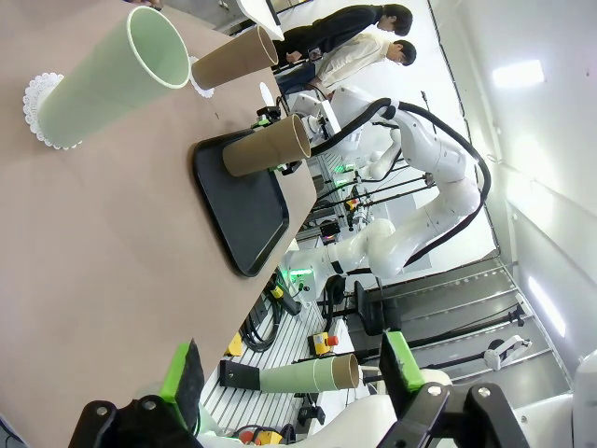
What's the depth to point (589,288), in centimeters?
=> Point (589,288) sits 206.5 centimeters from the camera.
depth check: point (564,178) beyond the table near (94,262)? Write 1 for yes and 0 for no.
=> 1
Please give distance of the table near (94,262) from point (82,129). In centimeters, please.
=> The Euclidean distance from the table near (94,262) to point (82,129) measures 13.9 centimeters.
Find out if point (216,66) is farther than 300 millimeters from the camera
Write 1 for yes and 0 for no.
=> 1
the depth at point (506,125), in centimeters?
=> Relative to the camera, point (506,125) sits at a depth of 298.8 centimeters.
